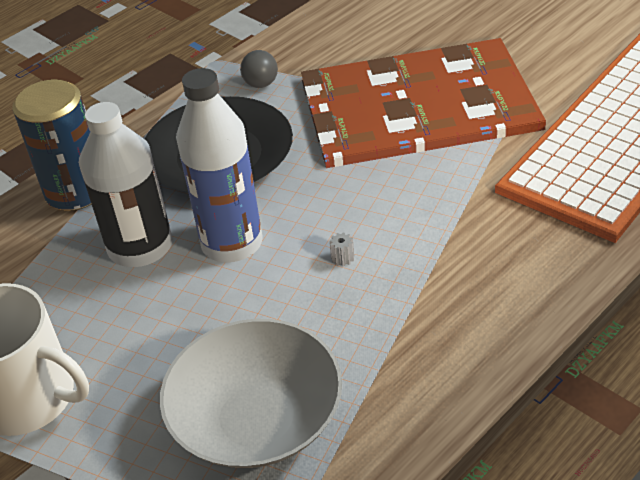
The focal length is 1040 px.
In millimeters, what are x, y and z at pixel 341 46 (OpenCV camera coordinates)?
(26, -231, 1238)

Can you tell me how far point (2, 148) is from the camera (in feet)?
7.629

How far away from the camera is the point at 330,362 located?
0.845 metres

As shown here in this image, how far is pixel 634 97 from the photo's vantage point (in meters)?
1.095

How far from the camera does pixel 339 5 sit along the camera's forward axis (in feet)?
4.279

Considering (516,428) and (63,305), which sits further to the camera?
(516,428)

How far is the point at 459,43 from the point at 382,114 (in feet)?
0.572

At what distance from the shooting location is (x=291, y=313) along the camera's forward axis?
3.074 feet

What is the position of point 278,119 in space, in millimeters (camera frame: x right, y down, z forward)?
(-45, -130, 1116)

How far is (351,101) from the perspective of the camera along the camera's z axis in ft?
3.728

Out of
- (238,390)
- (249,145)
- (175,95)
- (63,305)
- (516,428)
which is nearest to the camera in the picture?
(238,390)

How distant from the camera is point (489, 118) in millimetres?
1095

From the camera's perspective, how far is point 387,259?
3.201 ft

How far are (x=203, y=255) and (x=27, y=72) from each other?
170.4cm

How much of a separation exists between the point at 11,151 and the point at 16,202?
129.8 cm

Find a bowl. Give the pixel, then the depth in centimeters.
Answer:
(251,393), 87.1 centimeters

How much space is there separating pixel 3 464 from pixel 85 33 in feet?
4.250

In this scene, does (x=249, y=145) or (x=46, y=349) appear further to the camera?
(x=249, y=145)
